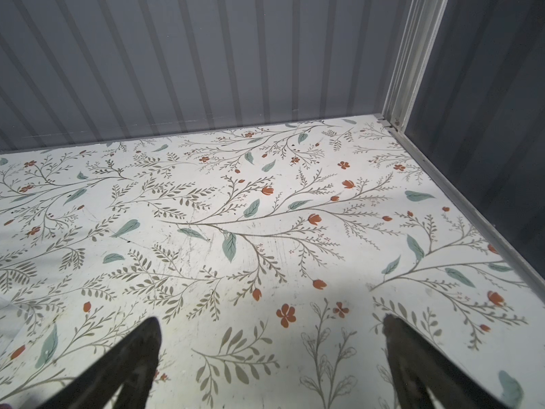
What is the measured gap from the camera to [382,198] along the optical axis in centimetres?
27.7

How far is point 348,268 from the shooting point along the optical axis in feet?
0.71

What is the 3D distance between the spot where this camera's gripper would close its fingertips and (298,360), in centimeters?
9.6

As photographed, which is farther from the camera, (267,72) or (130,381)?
(267,72)

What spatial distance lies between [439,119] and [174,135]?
0.44 metres

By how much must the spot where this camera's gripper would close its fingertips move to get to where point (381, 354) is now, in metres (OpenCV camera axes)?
(0.078, 0.054, 0.073)

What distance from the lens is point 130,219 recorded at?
279 mm

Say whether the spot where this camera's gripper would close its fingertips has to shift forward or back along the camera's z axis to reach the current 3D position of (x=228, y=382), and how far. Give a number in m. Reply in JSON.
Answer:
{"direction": "forward", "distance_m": 0.069}

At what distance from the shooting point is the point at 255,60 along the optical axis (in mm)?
387

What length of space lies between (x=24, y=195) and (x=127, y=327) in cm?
27.7

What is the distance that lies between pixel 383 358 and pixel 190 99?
0.45 metres

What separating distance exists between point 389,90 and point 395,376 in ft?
1.45

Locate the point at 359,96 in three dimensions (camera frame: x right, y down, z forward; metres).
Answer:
(0.168, -0.193, 0.435)

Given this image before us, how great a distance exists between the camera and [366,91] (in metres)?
0.43

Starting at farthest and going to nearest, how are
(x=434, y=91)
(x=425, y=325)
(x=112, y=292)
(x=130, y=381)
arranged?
1. (x=434, y=91)
2. (x=112, y=292)
3. (x=425, y=325)
4. (x=130, y=381)

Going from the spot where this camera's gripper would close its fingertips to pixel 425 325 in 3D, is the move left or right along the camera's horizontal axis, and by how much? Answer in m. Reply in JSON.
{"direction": "right", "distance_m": 0.118}

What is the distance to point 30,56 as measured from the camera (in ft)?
1.20

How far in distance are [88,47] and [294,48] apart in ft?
1.07

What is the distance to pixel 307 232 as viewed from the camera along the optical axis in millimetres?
250

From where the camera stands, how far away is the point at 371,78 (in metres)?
0.41

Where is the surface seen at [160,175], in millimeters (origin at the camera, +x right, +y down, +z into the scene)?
(-162, -40, 335)

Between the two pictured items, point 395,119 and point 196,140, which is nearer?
point 196,140

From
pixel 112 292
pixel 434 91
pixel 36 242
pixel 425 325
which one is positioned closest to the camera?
pixel 425 325

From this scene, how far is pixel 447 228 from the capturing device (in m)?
0.24

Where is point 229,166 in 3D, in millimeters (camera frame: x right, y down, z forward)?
(-64, -53, 341)

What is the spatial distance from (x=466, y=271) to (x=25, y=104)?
684 mm

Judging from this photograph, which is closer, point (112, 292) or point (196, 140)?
point (112, 292)
